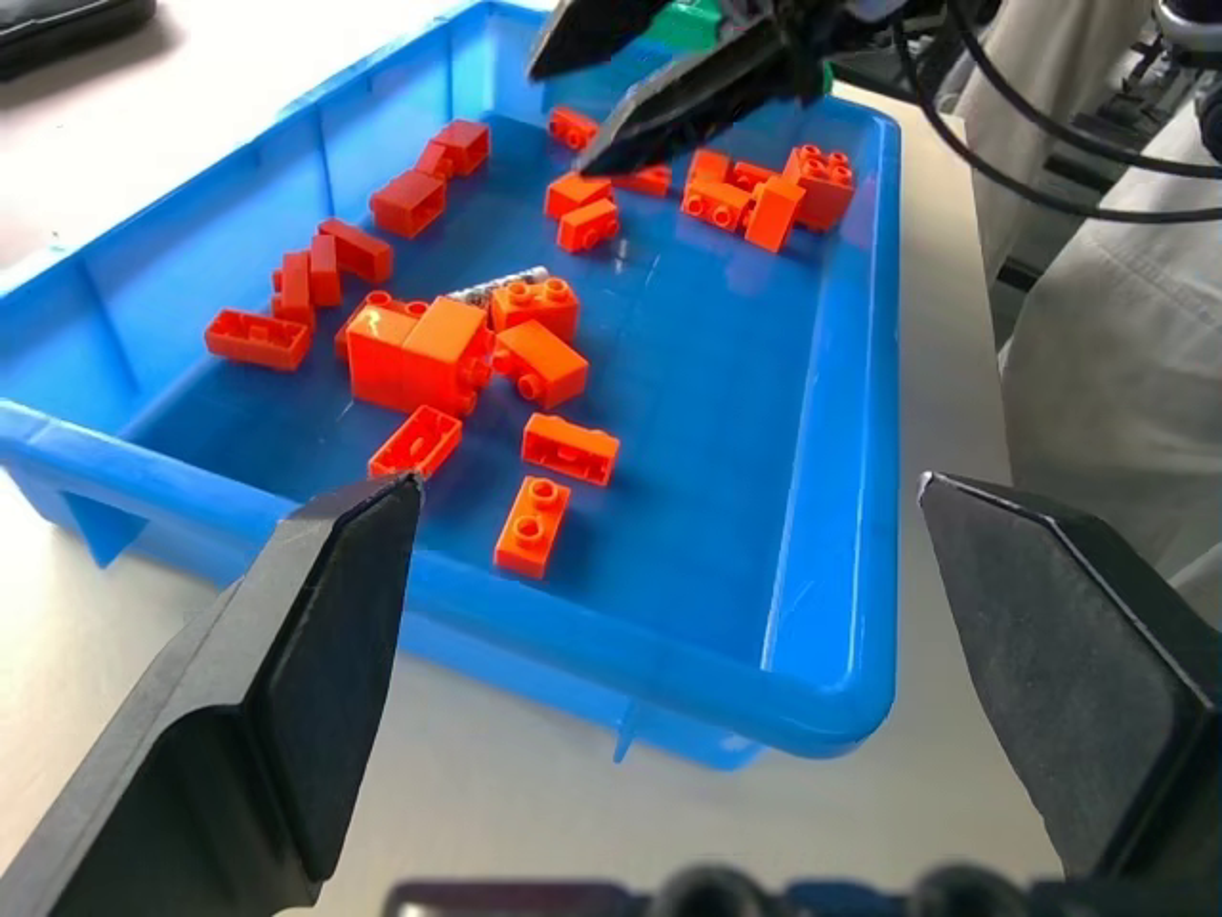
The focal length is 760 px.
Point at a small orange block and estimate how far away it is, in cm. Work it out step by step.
Location: (531, 526)
Opposite edges: (509, 518), (556, 534)
Apparent size = sqrt((556 - 509)**2 + (534 - 518)**2) = 50 px
Physical size ~ 1.5 cm
Depth = focal length * physical size / apparent size = 760 * 1.5 / 50 = 22.8 cm
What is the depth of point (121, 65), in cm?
41.7
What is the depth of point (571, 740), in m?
0.194
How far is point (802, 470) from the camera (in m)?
0.266
